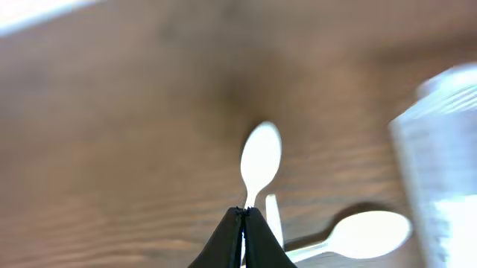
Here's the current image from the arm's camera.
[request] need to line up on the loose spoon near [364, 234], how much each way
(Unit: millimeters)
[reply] You'd go 116 millimetres right and 108 millimetres down.
